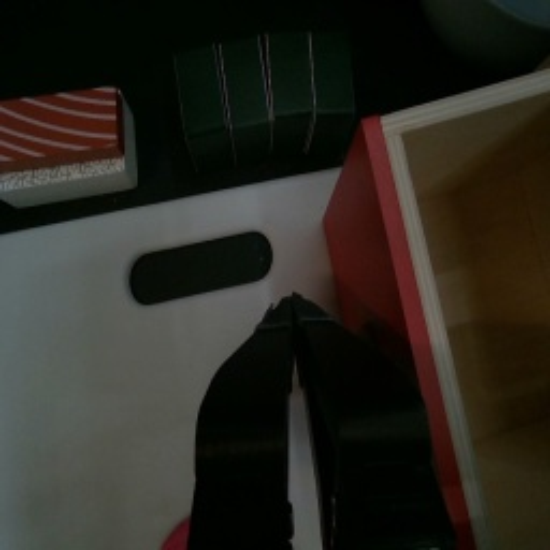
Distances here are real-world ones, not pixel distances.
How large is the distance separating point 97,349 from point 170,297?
43 mm

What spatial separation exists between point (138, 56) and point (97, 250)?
91 millimetres

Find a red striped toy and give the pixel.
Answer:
(65, 134)

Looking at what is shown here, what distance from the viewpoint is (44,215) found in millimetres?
185

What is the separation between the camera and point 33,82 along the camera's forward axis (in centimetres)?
19.5

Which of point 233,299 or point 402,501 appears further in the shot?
point 233,299

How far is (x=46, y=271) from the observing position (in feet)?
0.588

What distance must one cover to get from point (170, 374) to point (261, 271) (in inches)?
2.50

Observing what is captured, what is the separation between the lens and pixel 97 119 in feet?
0.540

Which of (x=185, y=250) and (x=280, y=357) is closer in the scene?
(x=280, y=357)

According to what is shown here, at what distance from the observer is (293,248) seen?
190mm

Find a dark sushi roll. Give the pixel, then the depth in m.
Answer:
(258,97), 0.165 m

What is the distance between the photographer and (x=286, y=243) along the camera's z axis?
190mm

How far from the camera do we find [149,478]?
0.564 ft

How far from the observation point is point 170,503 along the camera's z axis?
0.171 meters

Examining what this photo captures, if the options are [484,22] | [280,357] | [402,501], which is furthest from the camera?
[484,22]

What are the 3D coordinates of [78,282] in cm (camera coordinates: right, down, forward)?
(-10.6, 0.3, 18.0)

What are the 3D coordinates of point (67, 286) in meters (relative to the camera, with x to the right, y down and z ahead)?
(-0.111, 0.005, 0.179)

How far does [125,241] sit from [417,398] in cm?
16.2
